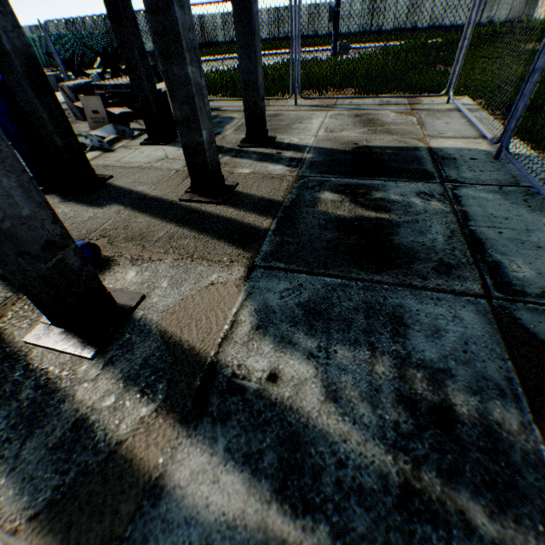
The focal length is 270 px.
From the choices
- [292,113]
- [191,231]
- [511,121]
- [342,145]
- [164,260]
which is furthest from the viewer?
[292,113]

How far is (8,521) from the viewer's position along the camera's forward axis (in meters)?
1.26

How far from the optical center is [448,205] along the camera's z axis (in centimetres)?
310

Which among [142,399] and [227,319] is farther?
[227,319]

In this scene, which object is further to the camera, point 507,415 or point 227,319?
point 227,319

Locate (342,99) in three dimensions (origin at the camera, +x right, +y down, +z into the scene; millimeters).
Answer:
(1828, -4509, 7090)

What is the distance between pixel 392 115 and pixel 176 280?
247 inches

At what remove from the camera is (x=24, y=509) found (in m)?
1.29

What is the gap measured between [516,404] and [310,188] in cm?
294

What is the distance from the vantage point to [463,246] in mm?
2539

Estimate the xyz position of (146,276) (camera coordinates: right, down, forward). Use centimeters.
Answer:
(-116, 4, 250)

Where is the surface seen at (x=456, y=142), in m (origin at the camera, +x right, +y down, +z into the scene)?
(3.09, -2.19, 4.59)

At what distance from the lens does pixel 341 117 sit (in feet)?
20.4

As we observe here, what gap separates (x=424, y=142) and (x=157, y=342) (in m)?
5.17

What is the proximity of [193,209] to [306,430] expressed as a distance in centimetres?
280

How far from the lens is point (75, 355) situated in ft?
6.21

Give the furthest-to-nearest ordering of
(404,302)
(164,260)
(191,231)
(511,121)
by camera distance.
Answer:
(511,121) → (191,231) → (164,260) → (404,302)

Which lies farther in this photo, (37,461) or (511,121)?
(511,121)

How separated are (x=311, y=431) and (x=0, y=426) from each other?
1.79m

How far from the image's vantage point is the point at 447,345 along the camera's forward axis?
179cm

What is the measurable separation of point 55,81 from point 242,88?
1387 centimetres

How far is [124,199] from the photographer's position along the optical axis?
3730mm

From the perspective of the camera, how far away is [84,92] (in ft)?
23.9
